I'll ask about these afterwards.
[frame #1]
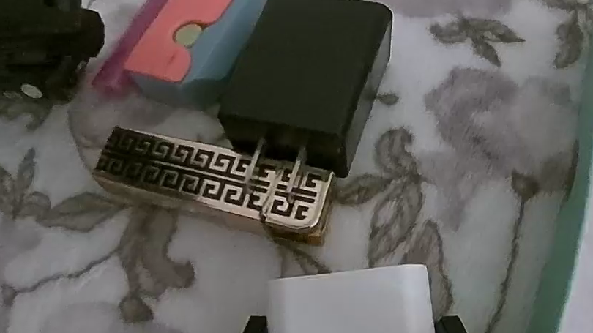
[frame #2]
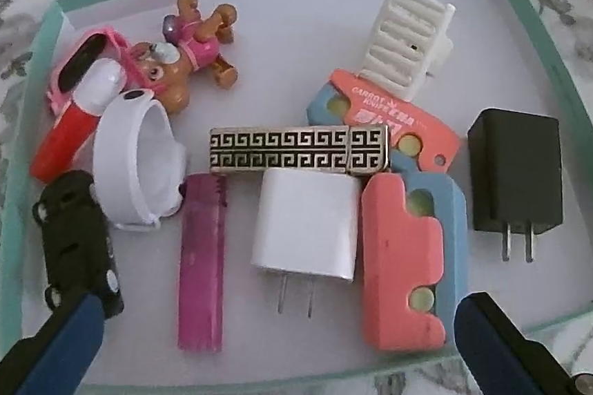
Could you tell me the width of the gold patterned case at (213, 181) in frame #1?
2.0 cm
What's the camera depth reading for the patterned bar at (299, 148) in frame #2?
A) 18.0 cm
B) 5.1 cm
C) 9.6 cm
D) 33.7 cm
A)
